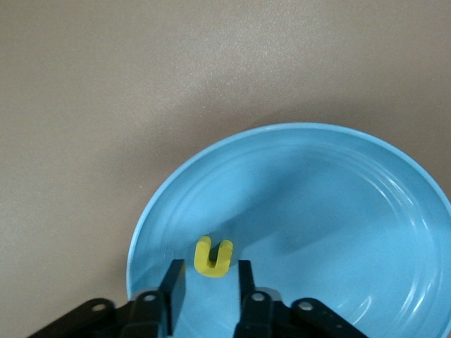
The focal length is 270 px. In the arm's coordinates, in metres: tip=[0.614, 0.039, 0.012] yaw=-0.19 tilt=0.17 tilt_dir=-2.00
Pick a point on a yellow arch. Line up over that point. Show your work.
Yellow arch: pixel (212, 270)
Spot straight below the gripper: (211, 268)
Gap right in the picture: about 0.001 m
Gap up in the picture: about -0.002 m
Picture right, in the arm's axes = (cos(yaw), sin(yaw)) = (cos(-0.19), sin(-0.19)) = (0.982, -0.189)
Picture up, in the arm's axes = (-sin(yaw), cos(yaw)) = (0.189, 0.982)
Move = gap right * picture right + gap up * picture up = 0.001 * (0.982, -0.189) + (-0.002) * (0.189, 0.982) = (0.001, -0.002) m
Goal = tip + move = (0.614, 0.039) + (0.001, -0.002) = (0.615, 0.037) m
Distance to move = sqrt(0.001^2 + (-0.002)^2) = 0.002 m
Already lined up (within 0.02 m)? 0.002 < 0.02, so yes
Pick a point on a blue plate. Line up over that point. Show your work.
Blue plate: pixel (338, 210)
Spot straight below the gripper: (211, 268)
Gap right in the picture: about 0.080 m
Gap up in the picture: about 0.035 m
Picture right, in the arm's axes = (cos(yaw), sin(yaw)) = (cos(-0.19), sin(-0.19)) = (0.982, -0.189)
Picture up, in the arm's axes = (-sin(yaw), cos(yaw)) = (0.189, 0.982)
Move = gap right * picture right + gap up * picture up = 0.080 * (0.982, -0.189) + 0.035 * (0.189, 0.982) = (0.085, 0.019) m
Goal = tip + move = (0.614, 0.039) + (0.085, 0.019) = (0.699, 0.058) m
Distance to move = sqrt(0.085^2 + 0.019^2) = 0.087 m
Already lined up (within 0.02 m)? 0.087 >= 0.02, so no
